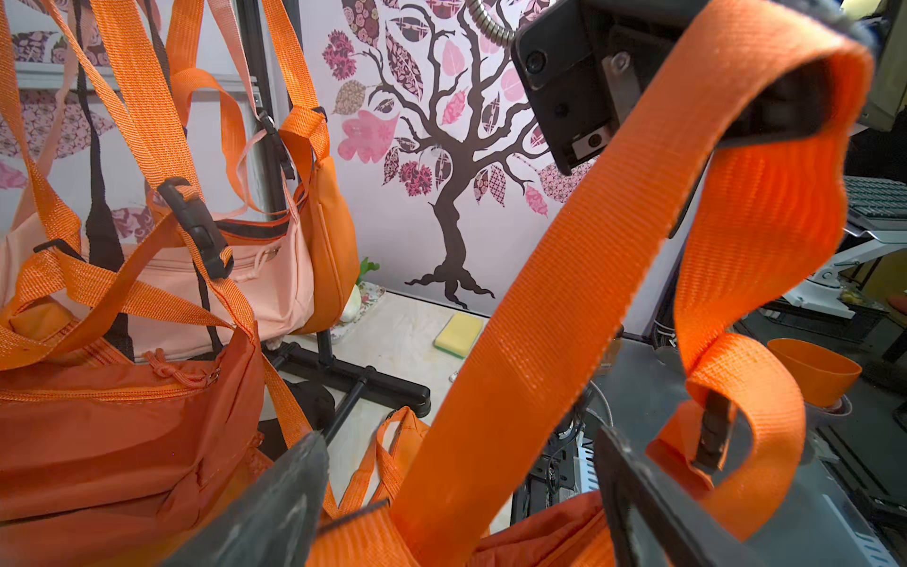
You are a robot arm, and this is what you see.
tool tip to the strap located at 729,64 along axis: 0.7 inches
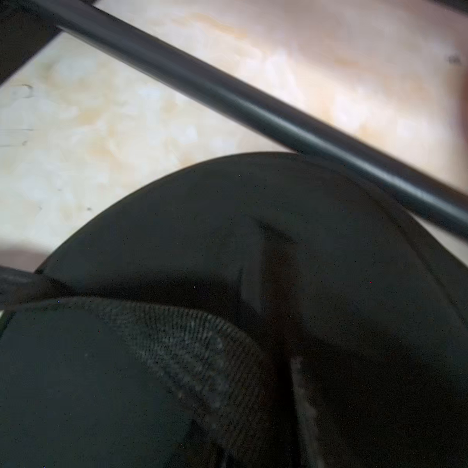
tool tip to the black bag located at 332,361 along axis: 0.5 inches
